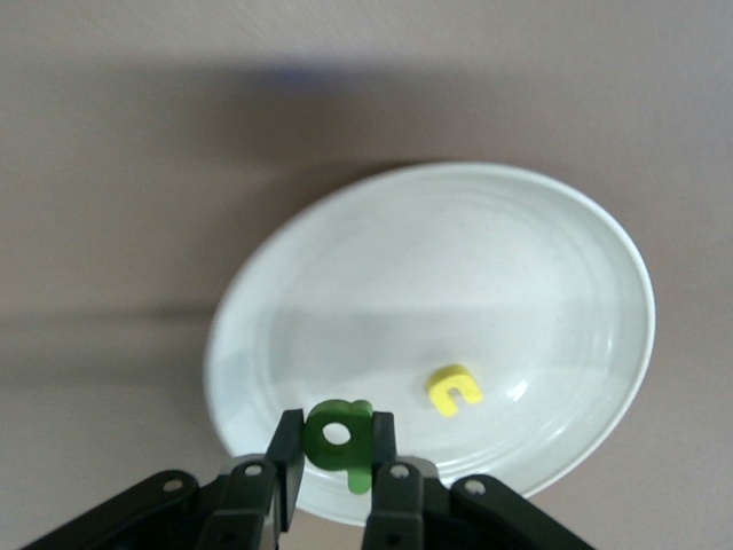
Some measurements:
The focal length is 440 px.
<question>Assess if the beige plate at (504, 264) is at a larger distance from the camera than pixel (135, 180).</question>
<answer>yes</answer>
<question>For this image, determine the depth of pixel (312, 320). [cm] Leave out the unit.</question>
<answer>20</answer>
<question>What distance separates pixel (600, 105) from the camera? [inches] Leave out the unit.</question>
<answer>7</answer>
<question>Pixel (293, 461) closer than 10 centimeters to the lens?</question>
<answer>no</answer>
